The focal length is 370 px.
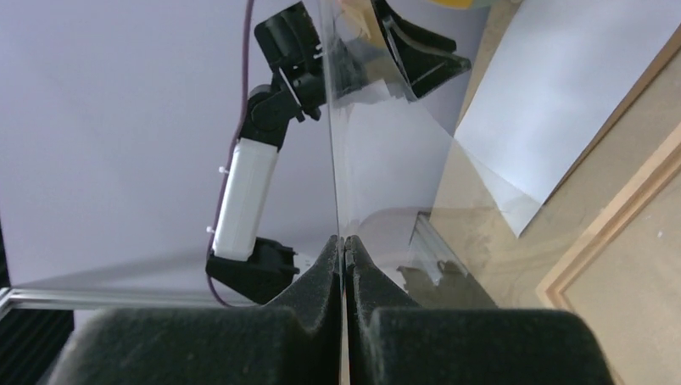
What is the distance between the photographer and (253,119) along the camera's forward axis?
453 millimetres

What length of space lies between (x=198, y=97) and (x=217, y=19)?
0.500ft

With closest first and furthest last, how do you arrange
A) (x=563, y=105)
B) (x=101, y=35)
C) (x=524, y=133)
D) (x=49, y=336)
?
(x=563, y=105), (x=524, y=133), (x=101, y=35), (x=49, y=336)

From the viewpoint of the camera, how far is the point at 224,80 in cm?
74.0

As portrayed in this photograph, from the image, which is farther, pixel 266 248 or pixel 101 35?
pixel 101 35

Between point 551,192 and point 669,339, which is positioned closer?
point 669,339

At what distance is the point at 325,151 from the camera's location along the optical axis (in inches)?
32.38

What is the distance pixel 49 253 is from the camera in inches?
33.54

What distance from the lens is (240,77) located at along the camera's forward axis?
0.741 metres

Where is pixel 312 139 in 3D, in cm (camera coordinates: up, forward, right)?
(11.5, 80.8, -6.1)

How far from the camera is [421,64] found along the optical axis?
1.392 feet

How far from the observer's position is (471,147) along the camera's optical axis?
731 millimetres

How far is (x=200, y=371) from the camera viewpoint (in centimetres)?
3.0

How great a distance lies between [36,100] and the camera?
2.350 ft

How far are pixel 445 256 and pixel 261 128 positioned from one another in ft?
1.639

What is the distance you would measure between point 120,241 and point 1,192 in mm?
244

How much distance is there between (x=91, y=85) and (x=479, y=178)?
30.04 inches

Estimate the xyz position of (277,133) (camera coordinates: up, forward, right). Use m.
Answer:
(0.074, 0.465, -0.078)

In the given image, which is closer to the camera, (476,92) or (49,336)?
(476,92)

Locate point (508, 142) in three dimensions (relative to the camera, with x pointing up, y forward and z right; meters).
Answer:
(0.085, 0.616, 0.284)

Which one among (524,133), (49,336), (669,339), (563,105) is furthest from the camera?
(49,336)

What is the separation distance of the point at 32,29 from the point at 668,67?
0.954 metres

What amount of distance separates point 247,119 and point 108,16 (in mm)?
439
